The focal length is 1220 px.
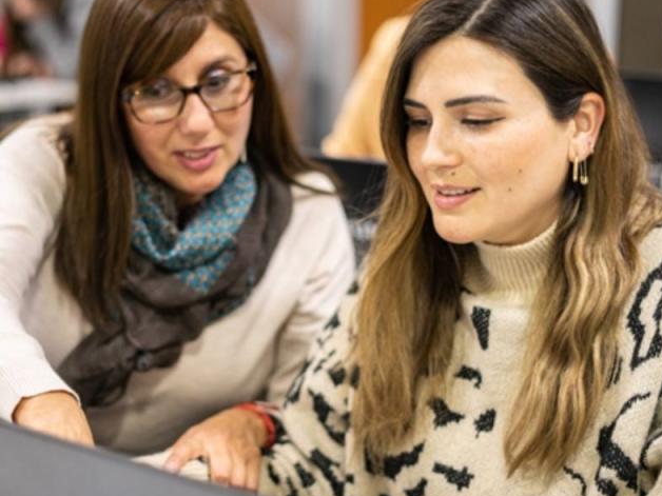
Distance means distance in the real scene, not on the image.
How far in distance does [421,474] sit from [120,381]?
0.52 metres

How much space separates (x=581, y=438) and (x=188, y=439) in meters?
0.54

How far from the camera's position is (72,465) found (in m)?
0.92

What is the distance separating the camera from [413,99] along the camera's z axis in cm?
133

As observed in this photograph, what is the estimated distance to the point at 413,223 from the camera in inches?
56.1

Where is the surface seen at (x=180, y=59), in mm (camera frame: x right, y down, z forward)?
(-200, -252, 1628)

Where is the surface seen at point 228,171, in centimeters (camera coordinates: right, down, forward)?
(-15, -11, 178)

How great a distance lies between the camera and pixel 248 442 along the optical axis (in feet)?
5.17

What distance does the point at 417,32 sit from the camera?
1.32 meters

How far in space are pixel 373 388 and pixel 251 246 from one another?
1.34 ft

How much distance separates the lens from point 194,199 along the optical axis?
1804 mm

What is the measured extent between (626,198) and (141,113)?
67cm

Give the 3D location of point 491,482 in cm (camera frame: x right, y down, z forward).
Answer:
(18, 26, 134)

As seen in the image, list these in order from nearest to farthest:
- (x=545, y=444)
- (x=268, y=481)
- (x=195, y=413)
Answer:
(x=545, y=444), (x=268, y=481), (x=195, y=413)

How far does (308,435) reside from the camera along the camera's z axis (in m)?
1.55

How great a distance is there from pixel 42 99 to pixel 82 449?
3.98 meters

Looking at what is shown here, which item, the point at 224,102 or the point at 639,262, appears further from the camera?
the point at 224,102

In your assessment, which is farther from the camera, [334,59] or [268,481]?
[334,59]

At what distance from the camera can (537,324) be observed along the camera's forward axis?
4.41 ft

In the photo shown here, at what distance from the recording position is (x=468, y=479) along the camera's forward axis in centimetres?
137

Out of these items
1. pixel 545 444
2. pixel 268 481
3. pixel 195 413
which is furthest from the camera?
pixel 195 413

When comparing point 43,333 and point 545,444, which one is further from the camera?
point 43,333

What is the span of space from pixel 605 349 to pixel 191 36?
698mm
